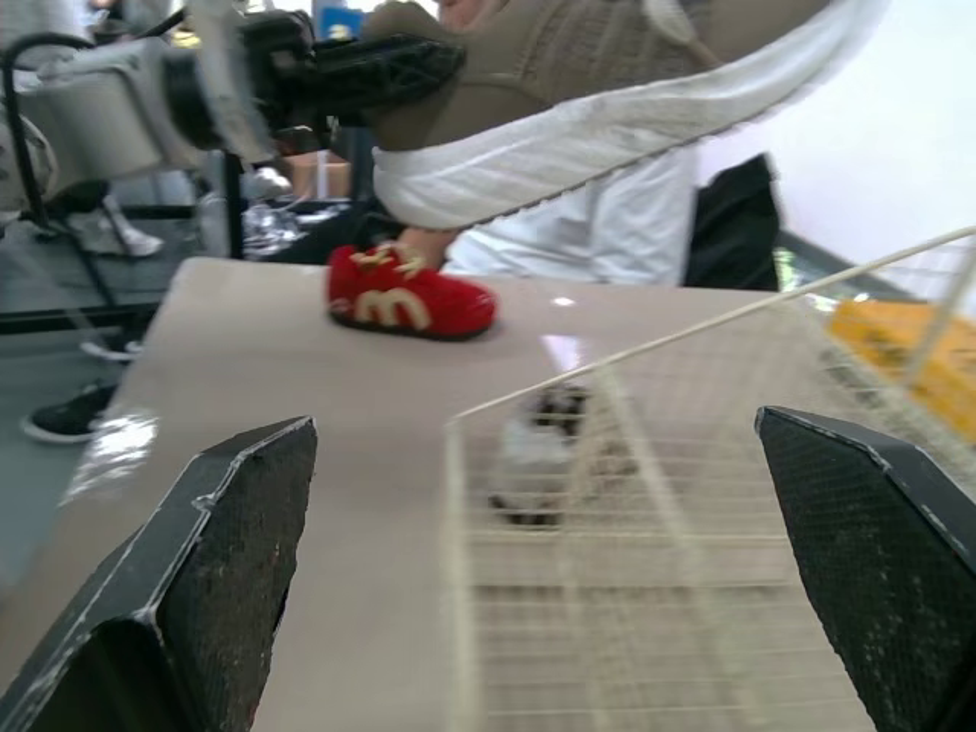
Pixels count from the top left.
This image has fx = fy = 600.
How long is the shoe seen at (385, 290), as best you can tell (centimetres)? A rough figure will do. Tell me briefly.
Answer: The estimate for the length of the shoe seen at (385, 290) is 15 cm.
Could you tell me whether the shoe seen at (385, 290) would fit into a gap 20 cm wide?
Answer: yes
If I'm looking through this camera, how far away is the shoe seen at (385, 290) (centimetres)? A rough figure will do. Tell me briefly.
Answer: From the lens, the shoe seen at (385, 290) is about 52 cm away.
